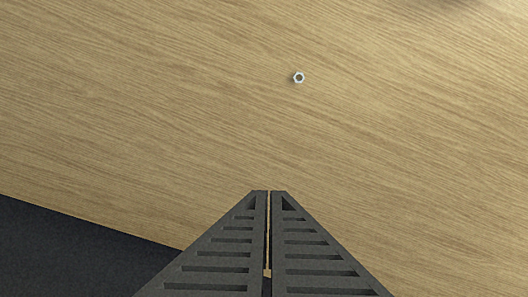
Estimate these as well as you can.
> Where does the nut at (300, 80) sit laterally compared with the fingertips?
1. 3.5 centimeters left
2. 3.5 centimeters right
2
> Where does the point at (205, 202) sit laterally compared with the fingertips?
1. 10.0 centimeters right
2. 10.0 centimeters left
2
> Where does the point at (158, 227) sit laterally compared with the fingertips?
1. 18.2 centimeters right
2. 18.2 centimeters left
2
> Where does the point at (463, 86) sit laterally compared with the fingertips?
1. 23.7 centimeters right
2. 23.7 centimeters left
1
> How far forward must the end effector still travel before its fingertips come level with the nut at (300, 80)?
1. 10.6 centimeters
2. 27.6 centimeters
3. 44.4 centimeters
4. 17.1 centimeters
2
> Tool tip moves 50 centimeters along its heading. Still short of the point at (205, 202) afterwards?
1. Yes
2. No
2
